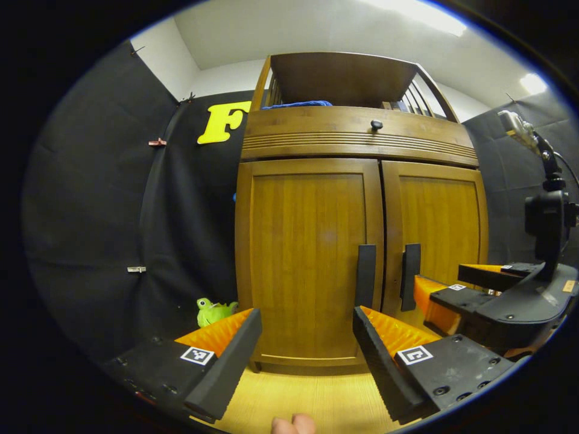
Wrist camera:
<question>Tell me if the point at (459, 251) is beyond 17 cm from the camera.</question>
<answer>Yes</answer>
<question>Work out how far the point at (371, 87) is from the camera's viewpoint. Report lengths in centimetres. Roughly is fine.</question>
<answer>60 cm, roughly.</answer>
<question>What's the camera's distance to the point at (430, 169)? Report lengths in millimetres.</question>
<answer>306 mm from the camera.</answer>
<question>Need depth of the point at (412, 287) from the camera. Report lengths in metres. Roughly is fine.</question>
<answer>Looks like 0.27 m.</answer>
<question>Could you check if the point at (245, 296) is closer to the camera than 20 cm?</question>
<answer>No</answer>
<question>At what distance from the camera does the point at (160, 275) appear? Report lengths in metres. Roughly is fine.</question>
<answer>Estimated at 0.76 m.</answer>
